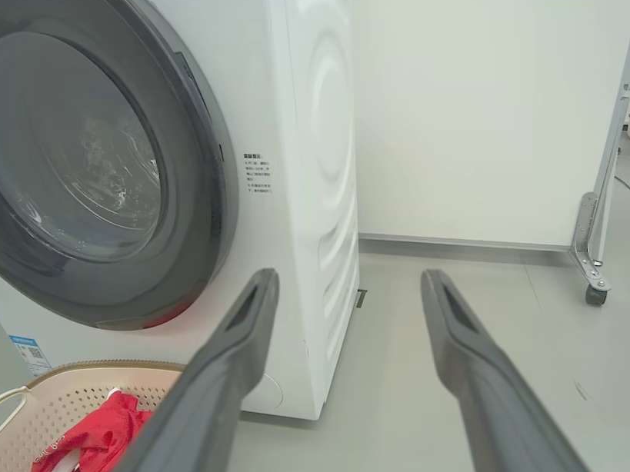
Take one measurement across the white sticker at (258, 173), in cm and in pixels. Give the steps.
Physical span ≈ 4.1 cm
Edges: (257, 154), (259, 193)
Span in the image = √((259 - 257)² + (193 - 154)²) = 39 px
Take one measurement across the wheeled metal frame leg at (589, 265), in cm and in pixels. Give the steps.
Physical span ≈ 24.3 cm
Edges: (581, 199), (595, 304)
Span in the image = √((595 - 581)² + (304 - 199)²) = 106 px
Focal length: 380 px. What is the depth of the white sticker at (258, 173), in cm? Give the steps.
Distance from the camera = focal length · physical span / span in the image = 380 · 4.1 / 39 = 39.9 cm
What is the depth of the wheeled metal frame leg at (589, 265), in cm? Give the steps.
Distance from the camera = focal length · physical span / span in the image = 380 · 24.3 / 106 = 87.1 cm
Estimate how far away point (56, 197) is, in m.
0.52
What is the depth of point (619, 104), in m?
0.73
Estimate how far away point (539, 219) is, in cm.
91.0
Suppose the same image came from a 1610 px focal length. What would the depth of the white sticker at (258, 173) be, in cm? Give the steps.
Distance from the camera = focal length · physical span / span in the image = 1610 · 4.1 / 39 = 169.3 cm
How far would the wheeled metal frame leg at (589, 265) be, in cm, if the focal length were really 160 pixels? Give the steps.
Distance from the camera = focal length · physical span / span in the image = 160 · 24.3 / 106 = 36.7 cm
